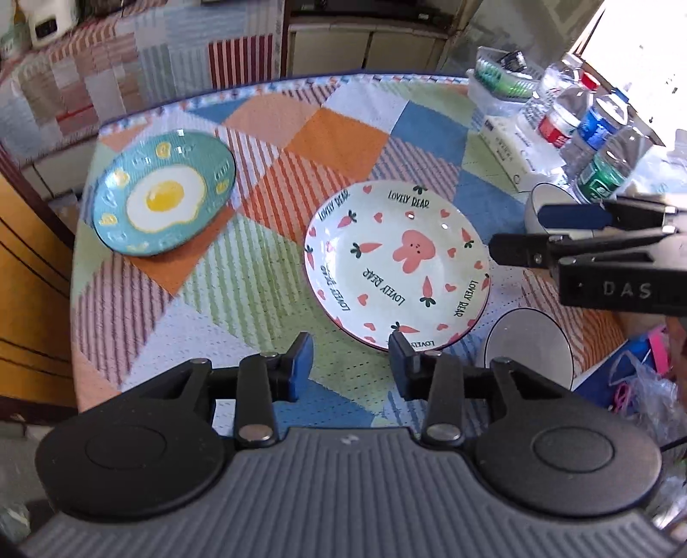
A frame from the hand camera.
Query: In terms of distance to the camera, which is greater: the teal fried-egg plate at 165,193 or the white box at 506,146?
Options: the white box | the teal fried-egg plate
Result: the white box
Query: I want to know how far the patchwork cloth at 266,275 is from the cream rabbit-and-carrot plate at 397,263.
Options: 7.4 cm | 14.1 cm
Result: 14.1 cm
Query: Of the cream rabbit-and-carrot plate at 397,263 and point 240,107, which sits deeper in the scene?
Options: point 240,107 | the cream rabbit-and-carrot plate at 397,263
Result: point 240,107
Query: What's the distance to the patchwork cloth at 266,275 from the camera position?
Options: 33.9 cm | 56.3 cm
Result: 33.9 cm
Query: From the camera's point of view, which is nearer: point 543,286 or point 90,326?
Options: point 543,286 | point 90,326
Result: point 90,326
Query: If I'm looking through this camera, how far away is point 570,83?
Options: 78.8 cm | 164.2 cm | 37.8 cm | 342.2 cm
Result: 37.8 cm
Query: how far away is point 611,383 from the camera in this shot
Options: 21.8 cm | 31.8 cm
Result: 31.8 cm
